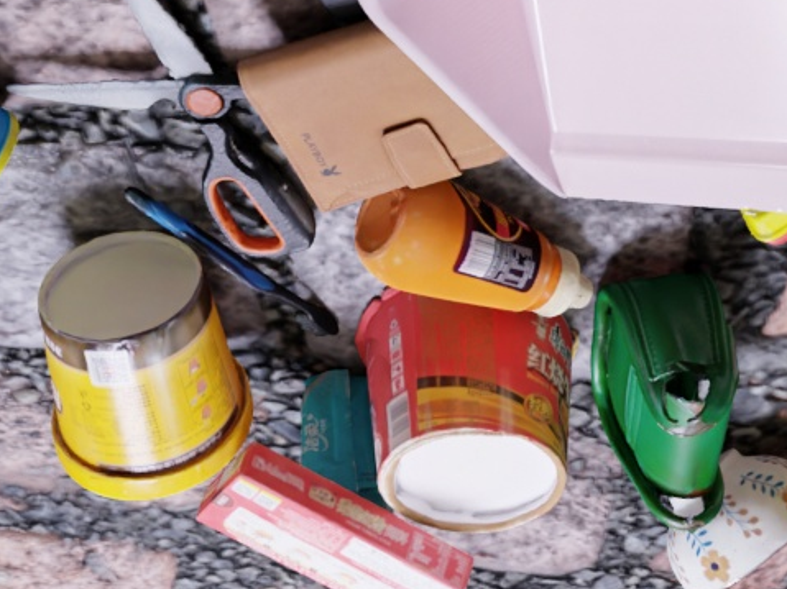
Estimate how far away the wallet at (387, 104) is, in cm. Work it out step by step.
Edge pixels: (238, 64), (506, 155)
Physical size ≈ 14.1 cm
Apparent size = √((506 − 238)² + (155 − 64)²) = 283 px
Focal length ≈ 1510 px
Distance from the camera = focal length × physical size / apparent size = 1510 × 14.1 / 283 = 75.2 cm
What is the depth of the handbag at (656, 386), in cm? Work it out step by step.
Edge pixels: (674, 273), (674, 527)
Physical size ≈ 14.8 cm
Apparent size = 527 − 273 = 254 px
Distance from the camera = focal length × physical size / apparent size = 1510 × 14.8 / 254 = 88.0 cm
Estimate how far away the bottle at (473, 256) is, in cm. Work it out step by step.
Edge pixels: (354, 243), (594, 285)
Physical size ≈ 13.6 cm
Apparent size = √((594 − 354)² + (285 − 243)²) = 244 px
Distance from the camera = focal length × physical size / apparent size = 1510 × 13.6 / 244 = 84.2 cm
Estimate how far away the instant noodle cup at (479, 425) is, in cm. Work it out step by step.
Edge pixels: (465, 305), (465, 531)
Physical size ≈ 13.5 cm
Apparent size = 531 − 305 = 226 px
Distance from the camera = focal length × physical size / apparent size = 1510 × 13.5 / 226 = 90.2 cm
